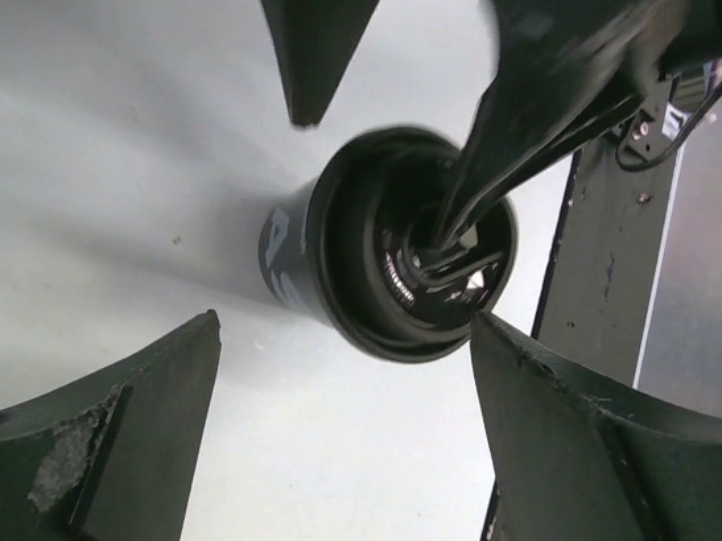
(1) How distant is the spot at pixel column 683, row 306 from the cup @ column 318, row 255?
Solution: Roughly 420 mm.
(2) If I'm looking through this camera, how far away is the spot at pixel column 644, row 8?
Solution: Looks like 81 mm.
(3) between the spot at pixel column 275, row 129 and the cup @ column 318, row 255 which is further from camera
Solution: Looks like the spot at pixel column 275, row 129.
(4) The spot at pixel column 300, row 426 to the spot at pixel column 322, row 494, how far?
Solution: Looks like 41 mm.
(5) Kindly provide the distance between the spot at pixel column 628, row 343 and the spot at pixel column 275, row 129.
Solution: Just about 329 mm.
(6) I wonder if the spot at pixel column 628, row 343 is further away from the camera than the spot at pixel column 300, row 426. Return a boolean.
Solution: true
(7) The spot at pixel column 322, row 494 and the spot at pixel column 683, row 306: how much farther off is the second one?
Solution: My estimate is 181 mm.
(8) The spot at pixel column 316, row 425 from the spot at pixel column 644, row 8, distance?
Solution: About 244 mm apart.
